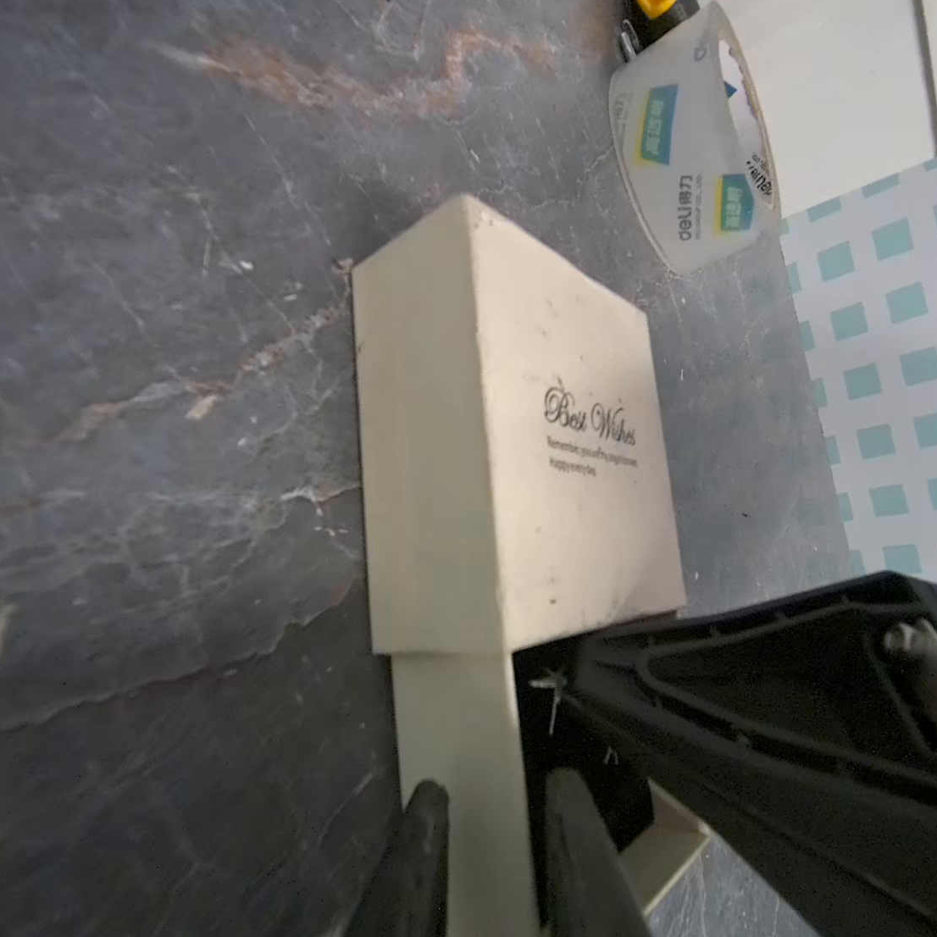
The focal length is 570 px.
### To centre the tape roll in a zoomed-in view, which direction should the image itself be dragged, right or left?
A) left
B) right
A) left

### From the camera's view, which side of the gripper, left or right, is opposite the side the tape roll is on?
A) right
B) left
B) left

